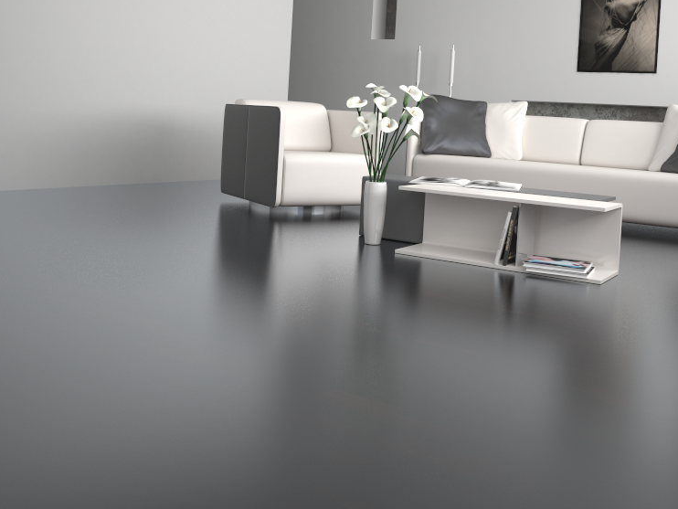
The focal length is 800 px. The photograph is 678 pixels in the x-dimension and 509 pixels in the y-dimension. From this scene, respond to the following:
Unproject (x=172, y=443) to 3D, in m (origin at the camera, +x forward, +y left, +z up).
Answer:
(1.61, 0.31, -0.35)

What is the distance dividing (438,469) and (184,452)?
0.47 m

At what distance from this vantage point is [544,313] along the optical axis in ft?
9.06

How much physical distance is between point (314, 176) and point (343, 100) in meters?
4.25

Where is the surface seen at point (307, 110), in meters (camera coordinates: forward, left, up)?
(5.57, 0.22, 1.00)

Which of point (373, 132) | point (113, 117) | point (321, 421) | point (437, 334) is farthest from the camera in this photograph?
point (113, 117)

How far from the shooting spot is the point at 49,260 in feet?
10.7

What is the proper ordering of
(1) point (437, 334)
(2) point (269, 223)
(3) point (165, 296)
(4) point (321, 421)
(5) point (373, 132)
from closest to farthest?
(4) point (321, 421) < (1) point (437, 334) < (3) point (165, 296) < (5) point (373, 132) < (2) point (269, 223)

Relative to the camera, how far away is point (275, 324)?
2475mm

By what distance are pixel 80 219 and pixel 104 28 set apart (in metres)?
2.14

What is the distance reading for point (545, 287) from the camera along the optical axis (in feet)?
10.5

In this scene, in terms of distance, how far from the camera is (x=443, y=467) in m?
1.55

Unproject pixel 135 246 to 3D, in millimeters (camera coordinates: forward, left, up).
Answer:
(3664, 898, 43)

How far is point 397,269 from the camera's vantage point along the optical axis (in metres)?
3.43

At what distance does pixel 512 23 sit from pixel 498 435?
22.1 ft

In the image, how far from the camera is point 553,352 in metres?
2.31

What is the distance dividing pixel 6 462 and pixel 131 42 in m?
5.09

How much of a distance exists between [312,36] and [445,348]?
743 cm

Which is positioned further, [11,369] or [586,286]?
[586,286]

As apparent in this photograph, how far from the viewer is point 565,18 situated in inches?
292

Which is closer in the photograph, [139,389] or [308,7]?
[139,389]

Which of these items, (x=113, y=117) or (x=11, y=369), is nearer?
(x=11, y=369)

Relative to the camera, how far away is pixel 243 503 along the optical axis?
1.40m
